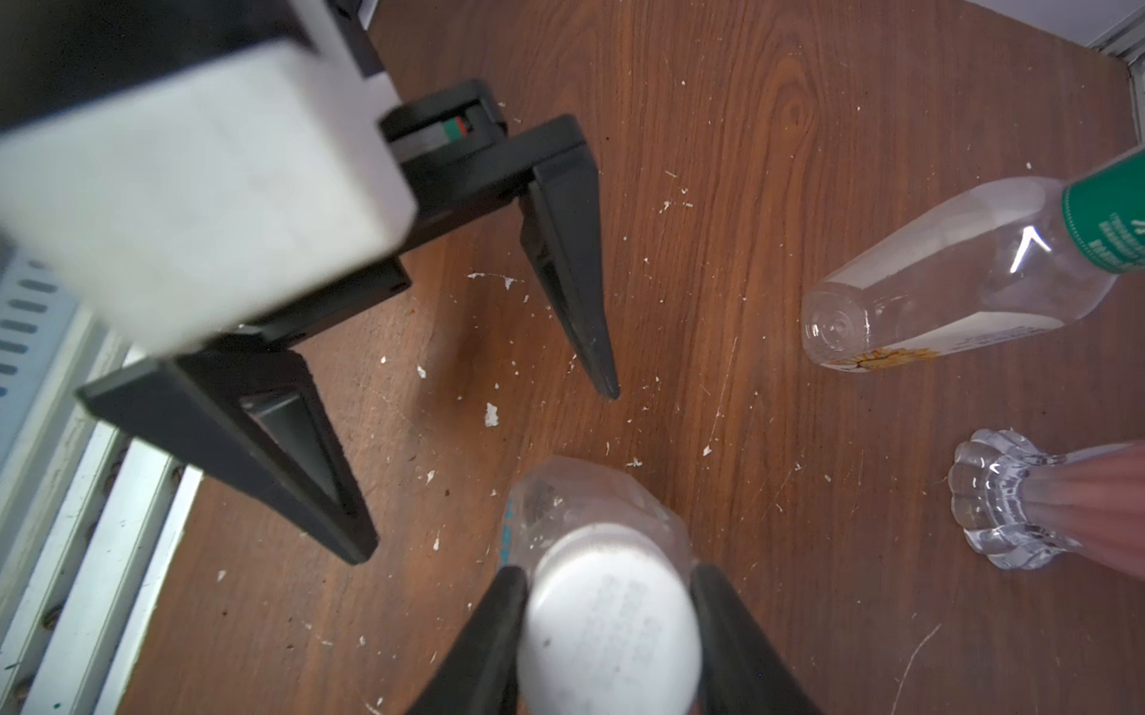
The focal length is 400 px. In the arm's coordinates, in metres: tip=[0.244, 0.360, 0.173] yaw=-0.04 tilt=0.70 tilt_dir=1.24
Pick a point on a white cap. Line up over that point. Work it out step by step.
White cap: at (610, 631)
Going straight down, the gripper lands at: (595, 589)
Gap right in the image ≈ 0.000 m
Gap up in the image ≈ -0.005 m
Image right, in the arm's axes = (cos(yaw), sin(yaw)) = (cos(-0.04), sin(-0.04)) = (0.999, -0.040)
Image up, in the arm's axes = (-sin(yaw), cos(yaw)) = (0.040, 0.999)
Move = gap right × image right + gap up × image up = 0.000 × (0.999, -0.040) + (-0.005) × (0.040, 0.999) = (0.000, -0.005) m
Goal = tip + move = (0.244, 0.360) + (0.000, -0.005) = (0.244, 0.355) m
Distance to move = √(0.000² + (-0.005)²) = 0.005 m
Lined up to begin with (within 0.02 m)? 0.005 < 0.02, so yes
